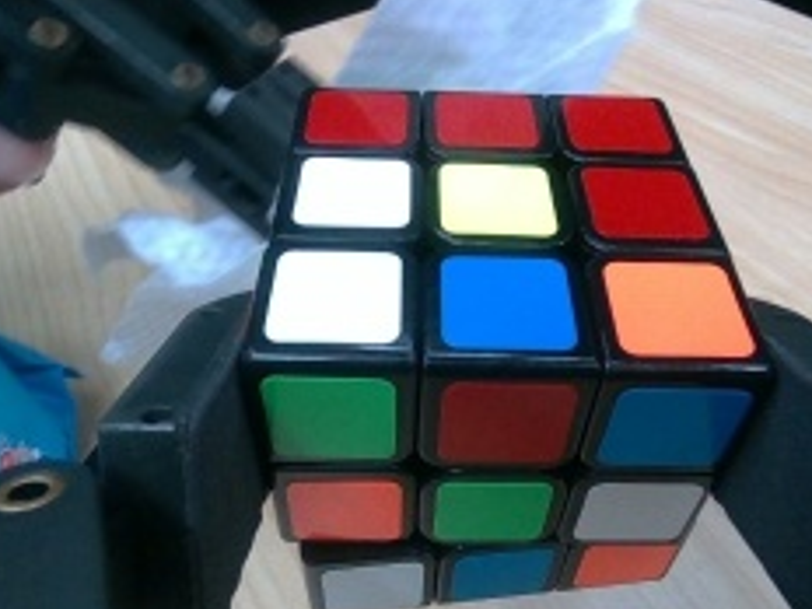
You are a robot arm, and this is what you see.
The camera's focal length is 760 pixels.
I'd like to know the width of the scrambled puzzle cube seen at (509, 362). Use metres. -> 0.051
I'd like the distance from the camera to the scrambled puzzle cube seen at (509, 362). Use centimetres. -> 7.3
